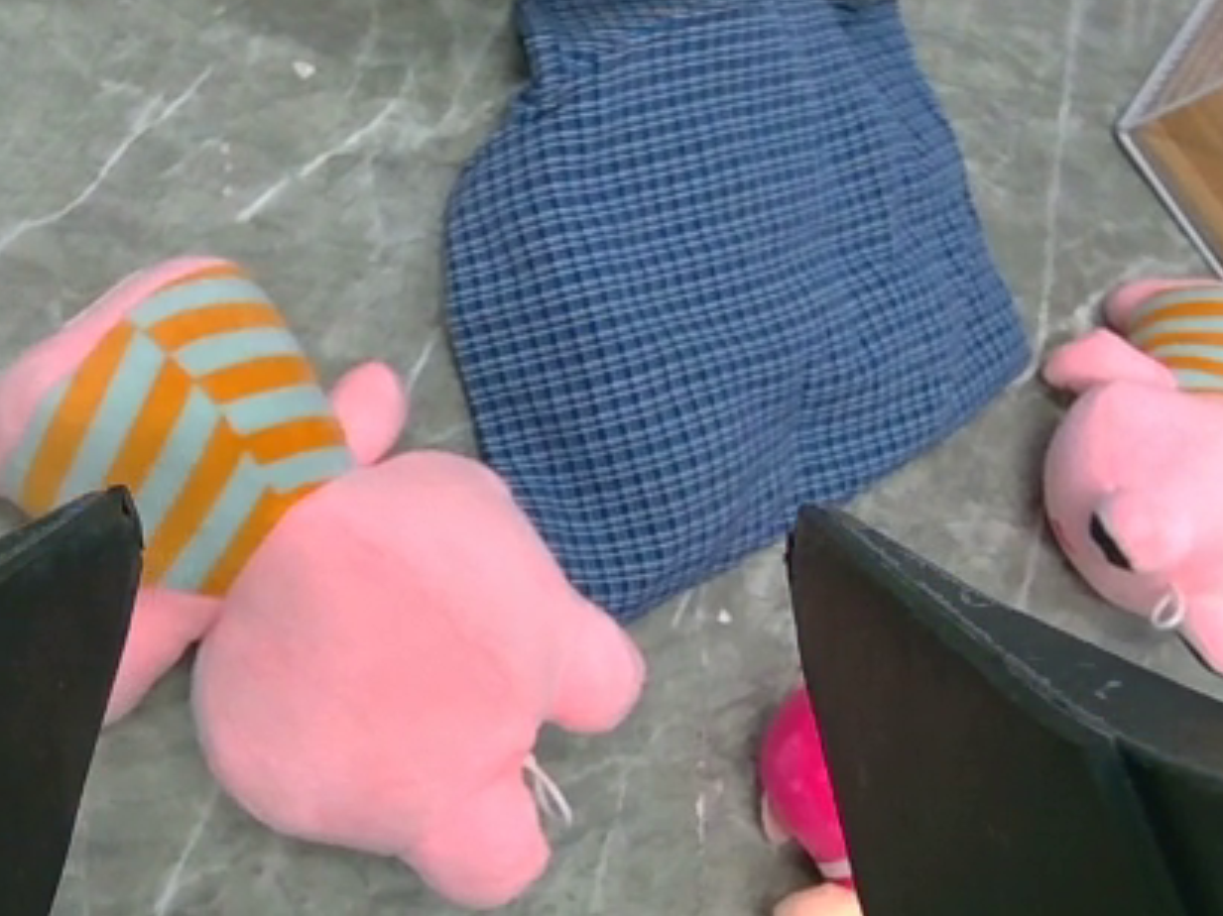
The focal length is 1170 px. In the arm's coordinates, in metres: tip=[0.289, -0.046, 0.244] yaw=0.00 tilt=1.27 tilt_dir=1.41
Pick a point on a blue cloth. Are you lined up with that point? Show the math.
Blue cloth: pixel (727, 292)
Spot straight below the gripper: (161, 671)
Error right in the picture ≈ 0.184 m
Error up in the picture ≈ 0.146 m
Picture right, in the arm's axes = (cos(yaw), sin(yaw)) = (cos(0.00), sin(0.00)) = (1.000, 0.000)
Picture up, in the arm's axes = (-sin(yaw), cos(yaw)) = (0.000, 1.000)
Move = error right * picture right + error up * picture up = 0.184 * (1.000, 0.000) + 0.146 * (0.000, 1.000) = (0.184, 0.146) m
Goal = tip + move = (0.289, -0.046) + (0.184, 0.146) = (0.473, 0.100) m
Length of the move = sqrt(0.184^2 + 0.146^2) = 0.235 m
Lined up (within 0.02 m)? 0.235 >= 0.02, so no
